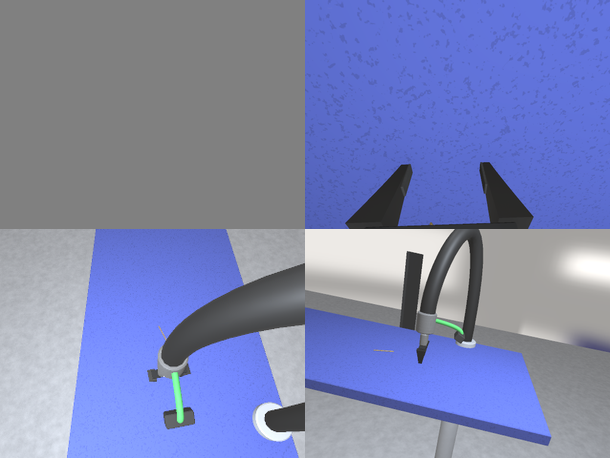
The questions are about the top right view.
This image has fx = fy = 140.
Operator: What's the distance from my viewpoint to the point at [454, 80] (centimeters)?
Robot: 9.5 centimeters
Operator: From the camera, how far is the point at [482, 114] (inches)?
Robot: 4.3 inches
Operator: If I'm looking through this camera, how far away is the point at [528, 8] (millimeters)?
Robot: 77 millimeters
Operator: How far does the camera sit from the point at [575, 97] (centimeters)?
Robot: 10.4 centimeters
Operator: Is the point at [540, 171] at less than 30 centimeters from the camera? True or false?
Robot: True
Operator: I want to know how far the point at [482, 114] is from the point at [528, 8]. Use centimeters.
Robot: 6.9 centimeters
